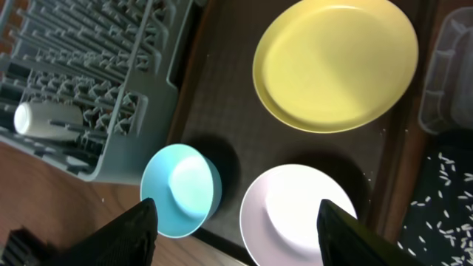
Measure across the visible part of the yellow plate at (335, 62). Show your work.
Actual size ≈ 18.5 cm
Edge pixels: (253, 66), (415, 66)
Apparent size = 415 - 253 = 162 px
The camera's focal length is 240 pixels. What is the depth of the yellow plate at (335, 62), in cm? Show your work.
Depth = focal length · actual size / apparent size = 240 · 18.5 / 162 = 27.4 cm
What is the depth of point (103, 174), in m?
0.319
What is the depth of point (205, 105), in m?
0.376
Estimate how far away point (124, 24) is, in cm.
48.2
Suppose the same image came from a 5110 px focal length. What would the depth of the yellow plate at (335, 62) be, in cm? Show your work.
Depth = focal length · actual size / apparent size = 5110 · 18.5 / 162 = 583.5 cm
